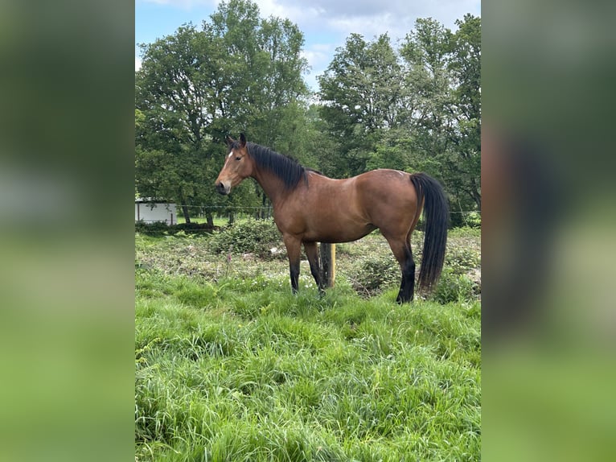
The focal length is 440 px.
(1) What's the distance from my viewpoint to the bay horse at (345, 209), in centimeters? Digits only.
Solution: 430.9
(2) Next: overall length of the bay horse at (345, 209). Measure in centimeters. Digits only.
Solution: 230.0
